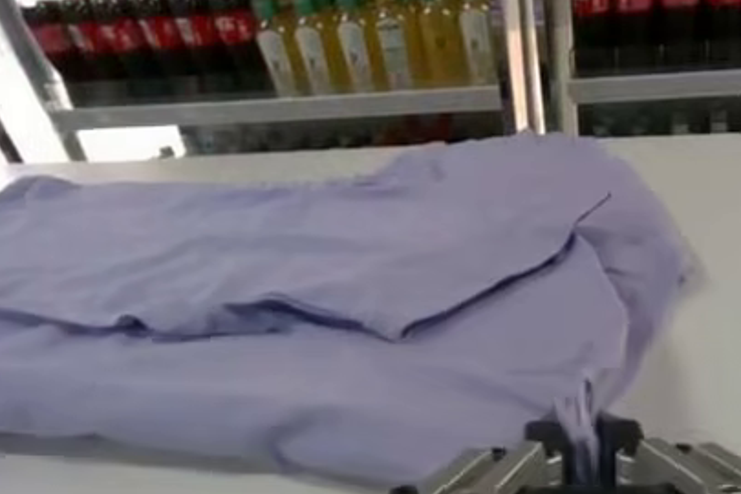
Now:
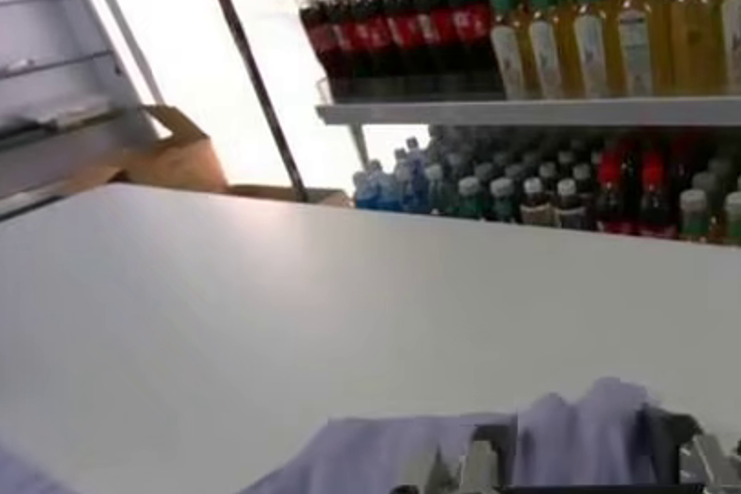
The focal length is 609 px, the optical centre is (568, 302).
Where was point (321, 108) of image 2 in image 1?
[55, 114]
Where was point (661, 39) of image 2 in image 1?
[414, 43]
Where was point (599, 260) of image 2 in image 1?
[410, 154]
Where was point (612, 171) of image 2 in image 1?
hidden
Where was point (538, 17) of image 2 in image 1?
[303, 23]
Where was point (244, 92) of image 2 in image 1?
out of view
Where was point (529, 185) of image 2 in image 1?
hidden
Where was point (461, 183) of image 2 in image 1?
hidden
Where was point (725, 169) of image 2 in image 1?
hidden
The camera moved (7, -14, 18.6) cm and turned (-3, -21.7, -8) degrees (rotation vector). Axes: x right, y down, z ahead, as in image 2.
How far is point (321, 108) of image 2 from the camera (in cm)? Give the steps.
Match in image 1: (55, 114)
Lens distortion: small
Corrected for the turn = (55, 114) rotated by (3, 21.7, 8) degrees = (385, 74)
Shift in x = 385 − 321 = 64 px
Pixels from centre = 385 − 568 = -183 px
Depth = (focal length × move right − pixels from centre × move ahead) ÷ shift = (609 × 7 − (-183) × 18.6) ÷ 64 = (4263 − (-3403.8)) ÷ 64 = 7666.8 ÷ 64 = 119.8 cm
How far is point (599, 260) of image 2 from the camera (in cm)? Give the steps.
Match in image 1: (410, 154)
Lens distortion: small
Corrected for the turn = (410, 154) rotated by (3, 21.7, 8) degrees = (667, 118)
Shift in y = 118 − 260 = -142 px
Pixels from centre = 118 − 302 = -184 px
Depth = (focal length × move down − pixels from centre × move ahead) ÷ shift = (609 × (-14) − (-184) × 18.6) ÷ (-142) = (-8526 − (-3422.4)) ÷ (-142) = -5103.6 ÷ (-142) = 35.9 cm
